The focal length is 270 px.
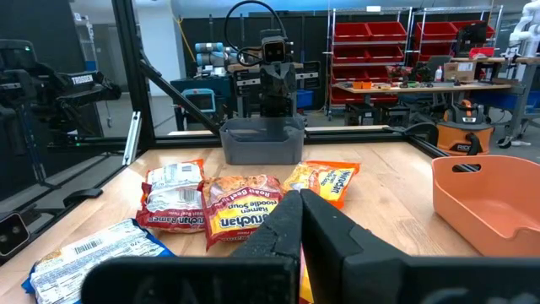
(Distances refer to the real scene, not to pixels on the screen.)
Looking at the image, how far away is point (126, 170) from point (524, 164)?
73.4cm

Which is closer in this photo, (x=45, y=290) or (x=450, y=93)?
(x=45, y=290)

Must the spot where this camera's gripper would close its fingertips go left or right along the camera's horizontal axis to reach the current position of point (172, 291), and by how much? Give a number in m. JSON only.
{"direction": "left", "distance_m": 0.024}

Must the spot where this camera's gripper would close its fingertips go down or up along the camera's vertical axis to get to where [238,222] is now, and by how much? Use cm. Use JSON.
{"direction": "down", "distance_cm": 7.0}

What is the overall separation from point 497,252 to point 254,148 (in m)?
0.434

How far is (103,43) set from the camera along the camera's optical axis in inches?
134.19

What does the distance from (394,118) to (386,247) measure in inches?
122.41

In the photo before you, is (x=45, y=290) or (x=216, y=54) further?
(x=216, y=54)

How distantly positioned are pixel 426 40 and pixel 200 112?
407.5 cm

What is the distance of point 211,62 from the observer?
279.9 centimetres

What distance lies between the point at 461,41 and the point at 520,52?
98.9 centimetres

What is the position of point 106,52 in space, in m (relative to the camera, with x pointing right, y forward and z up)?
(-2.090, 3.426, 1.278)

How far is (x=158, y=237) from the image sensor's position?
1.241 feet

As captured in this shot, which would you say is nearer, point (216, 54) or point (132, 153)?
point (132, 153)

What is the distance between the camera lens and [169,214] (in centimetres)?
37.5

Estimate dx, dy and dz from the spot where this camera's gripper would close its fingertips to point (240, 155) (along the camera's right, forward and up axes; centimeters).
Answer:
(-7.8, 49.9, 1.3)

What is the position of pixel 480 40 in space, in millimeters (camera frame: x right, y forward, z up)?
(2749, 3532, 1486)

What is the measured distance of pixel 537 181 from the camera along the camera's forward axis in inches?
14.81

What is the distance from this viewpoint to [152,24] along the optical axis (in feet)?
13.897

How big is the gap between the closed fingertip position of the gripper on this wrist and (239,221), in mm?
254

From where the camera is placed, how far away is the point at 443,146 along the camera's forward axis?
97.82 inches

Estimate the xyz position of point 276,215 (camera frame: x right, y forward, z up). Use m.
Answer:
(0.002, 0.079, -0.018)

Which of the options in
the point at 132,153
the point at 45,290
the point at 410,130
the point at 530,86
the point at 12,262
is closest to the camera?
the point at 45,290

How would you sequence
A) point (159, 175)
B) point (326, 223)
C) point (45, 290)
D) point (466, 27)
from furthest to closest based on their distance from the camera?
point (466, 27) → point (159, 175) → point (45, 290) → point (326, 223)

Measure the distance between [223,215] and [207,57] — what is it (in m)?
2.704

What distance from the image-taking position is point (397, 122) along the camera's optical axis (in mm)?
2901

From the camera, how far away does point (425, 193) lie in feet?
1.556
